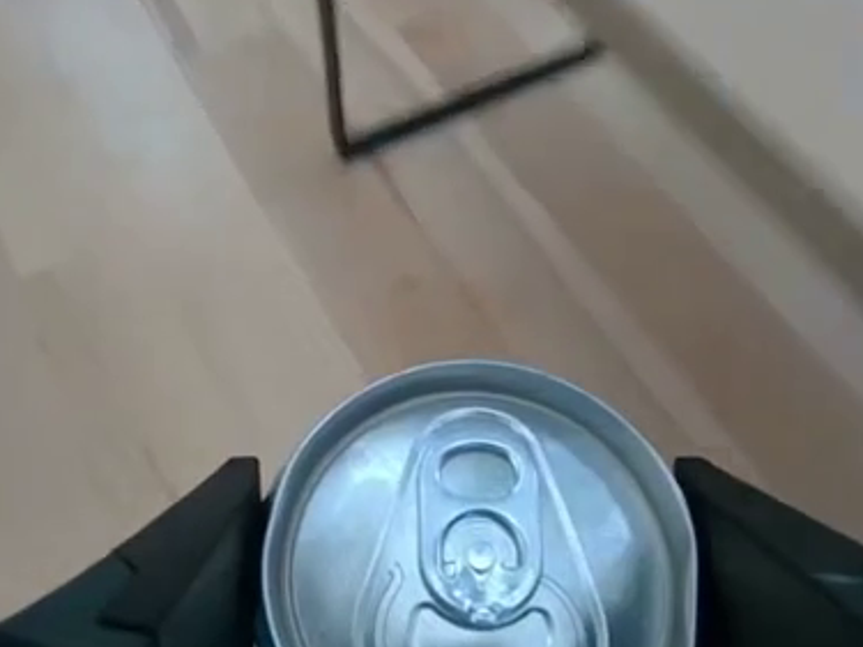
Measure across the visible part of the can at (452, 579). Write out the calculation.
Real size: about 5.1 cm
Edges: (261, 579), (696, 579)
Size in pixels = 696 - 261 = 435 px
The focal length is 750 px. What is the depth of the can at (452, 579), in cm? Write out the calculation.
Depth = focal length * real size / size in pixels = 750 * 5.1 / 435 = 8.8 cm
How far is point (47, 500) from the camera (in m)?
0.237
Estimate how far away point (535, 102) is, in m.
0.320
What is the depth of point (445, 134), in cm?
31.1
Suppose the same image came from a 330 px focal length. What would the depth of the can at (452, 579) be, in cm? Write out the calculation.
Depth = focal length * real size / size in pixels = 330 * 5.1 / 435 = 3.9 cm
